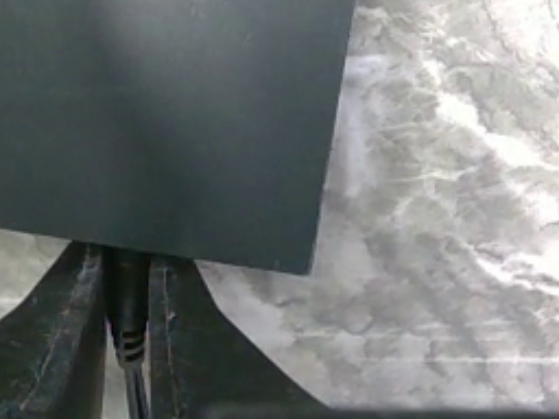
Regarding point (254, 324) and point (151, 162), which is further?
point (254, 324)

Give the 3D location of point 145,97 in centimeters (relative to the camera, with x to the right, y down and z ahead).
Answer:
(-1.9, -1.6, 11.8)

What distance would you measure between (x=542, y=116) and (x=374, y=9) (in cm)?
3.2

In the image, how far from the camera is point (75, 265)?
123 millimetres

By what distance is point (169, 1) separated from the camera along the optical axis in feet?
0.372

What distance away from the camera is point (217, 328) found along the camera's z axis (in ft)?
0.329

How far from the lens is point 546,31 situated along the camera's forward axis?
5.40 inches

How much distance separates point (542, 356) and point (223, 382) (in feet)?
0.286

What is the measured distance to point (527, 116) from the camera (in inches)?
5.57

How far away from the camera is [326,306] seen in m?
0.153

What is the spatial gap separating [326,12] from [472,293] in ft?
0.200

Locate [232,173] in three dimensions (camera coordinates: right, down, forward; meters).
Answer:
(-0.007, -0.005, 0.122)

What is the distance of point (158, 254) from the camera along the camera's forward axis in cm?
12.7

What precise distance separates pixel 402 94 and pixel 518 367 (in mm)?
52

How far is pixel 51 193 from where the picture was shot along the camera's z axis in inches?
4.84

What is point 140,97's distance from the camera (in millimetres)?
118

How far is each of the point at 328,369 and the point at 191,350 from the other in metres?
0.068

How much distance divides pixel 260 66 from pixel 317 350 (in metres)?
0.060

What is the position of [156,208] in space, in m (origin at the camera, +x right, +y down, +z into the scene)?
(-0.018, 0.000, 0.124)
